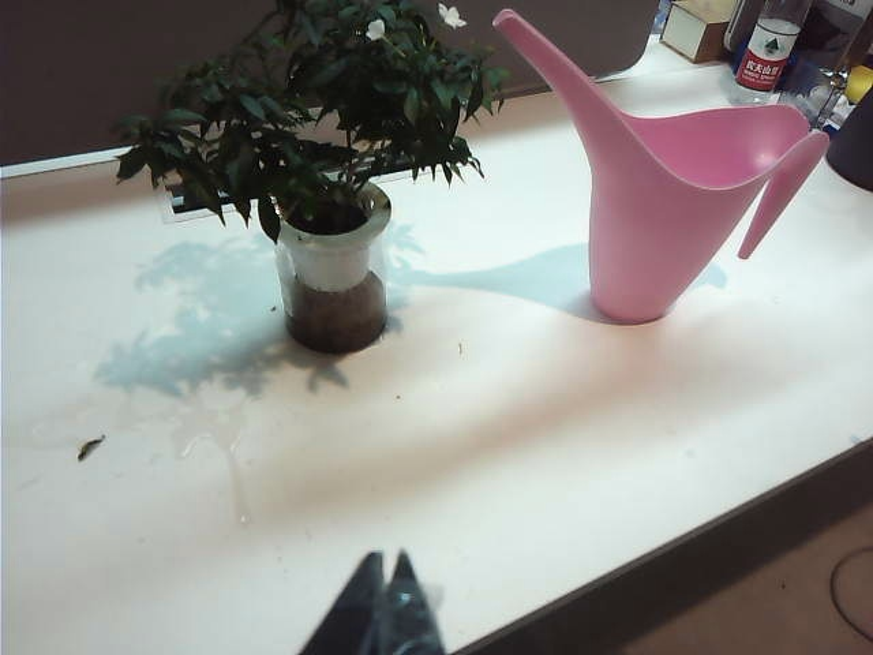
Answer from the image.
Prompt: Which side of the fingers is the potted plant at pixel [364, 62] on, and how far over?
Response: Left 5.1 centimetres

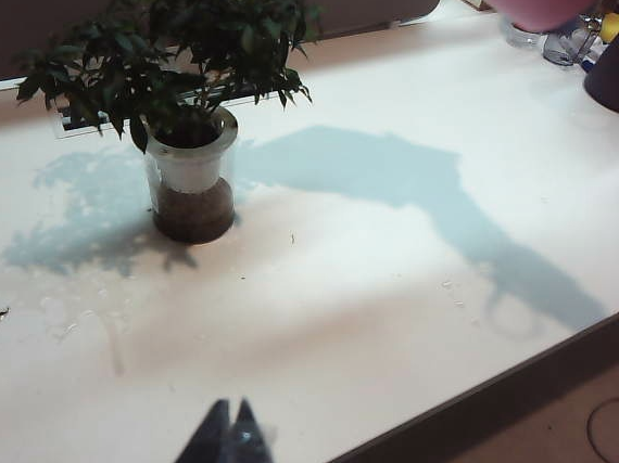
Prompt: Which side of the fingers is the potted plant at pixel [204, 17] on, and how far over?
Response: Left 5.9 centimetres

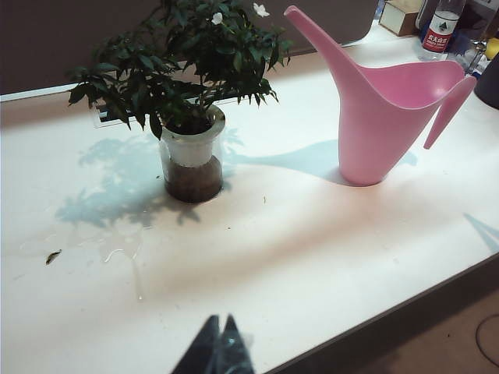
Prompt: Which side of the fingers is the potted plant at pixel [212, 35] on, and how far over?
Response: Left 4.7 centimetres

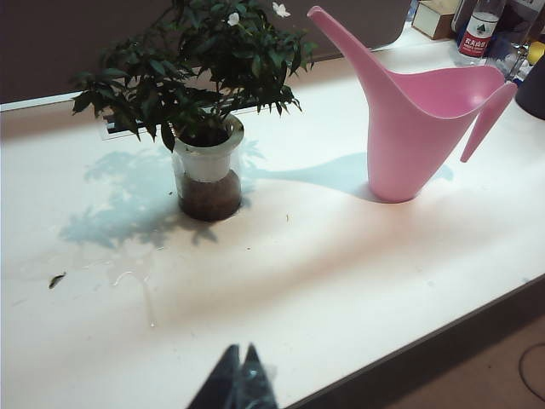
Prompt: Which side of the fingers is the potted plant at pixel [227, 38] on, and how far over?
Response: Left 5.2 centimetres

